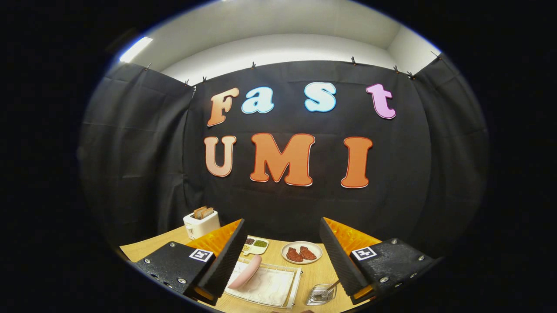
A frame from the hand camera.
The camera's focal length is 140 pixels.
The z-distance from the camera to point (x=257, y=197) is 0.80 m.
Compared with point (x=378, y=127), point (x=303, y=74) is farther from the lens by 0.11 m.
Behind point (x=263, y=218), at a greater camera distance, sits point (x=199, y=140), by 0.14 m.
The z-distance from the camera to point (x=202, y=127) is 0.92 m.
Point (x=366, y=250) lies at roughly 0.06 m from the camera.
